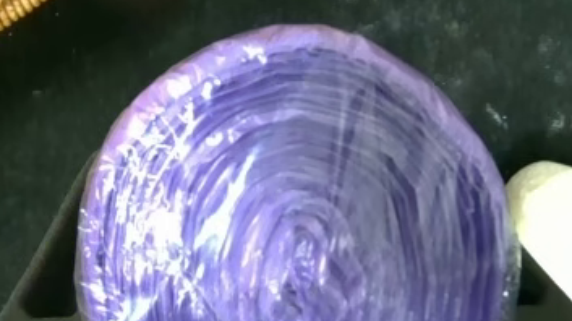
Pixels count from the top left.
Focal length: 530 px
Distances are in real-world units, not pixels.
Input: distance the spot at [190, 171] and the spot at [91, 242]
Output: around 0.016 m
Input: distance the spot at [49, 132] and the spot at [269, 213]
Output: around 0.126 m
Input: distance the spot at [323, 171] and the spot at [439, 65]
Output: around 0.128 m
Input: Which is nearer to the camera, would you say: the spot at [323, 171] or the spot at [439, 65]?
Output: the spot at [323, 171]
Input: I'm checking: the spot at [91, 242] further than 0.031 m from the camera? (Y/N)
Output: Y
Input: What is the depth value of the spot at [269, 213]?
Output: around 0.069 m
Input: Camera-to-spot at [190, 171] range?
Output: around 0.068 m
Input: does the spot at [530, 20] exceed 0.37 m in distance from the camera
(Y/N)
Output: N
